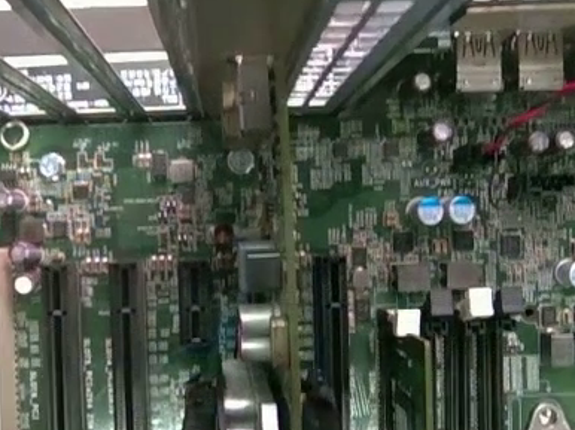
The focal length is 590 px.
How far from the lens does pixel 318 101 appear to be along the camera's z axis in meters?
0.164

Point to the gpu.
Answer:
(285, 302)

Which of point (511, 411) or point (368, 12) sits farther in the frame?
point (511, 411)

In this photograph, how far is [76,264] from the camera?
0.576 feet

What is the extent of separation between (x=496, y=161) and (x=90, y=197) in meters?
0.125

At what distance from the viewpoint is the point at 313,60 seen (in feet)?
0.401

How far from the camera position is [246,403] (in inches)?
4.67

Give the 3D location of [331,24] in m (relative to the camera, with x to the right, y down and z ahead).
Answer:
(0.007, -0.032, 0.099)

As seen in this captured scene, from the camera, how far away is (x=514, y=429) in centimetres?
18.8

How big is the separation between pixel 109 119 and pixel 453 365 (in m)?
0.129

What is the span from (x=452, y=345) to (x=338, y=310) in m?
0.036

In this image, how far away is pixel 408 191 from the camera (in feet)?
0.613

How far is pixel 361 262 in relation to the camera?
0.185 metres

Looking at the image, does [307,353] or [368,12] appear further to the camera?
[307,353]

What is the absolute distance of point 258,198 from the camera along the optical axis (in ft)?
0.599

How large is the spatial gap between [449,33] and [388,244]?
6.4cm

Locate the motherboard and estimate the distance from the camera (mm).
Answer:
(124, 229), 178 mm

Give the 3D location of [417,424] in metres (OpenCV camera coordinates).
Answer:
(0.036, 0.058, 0.164)
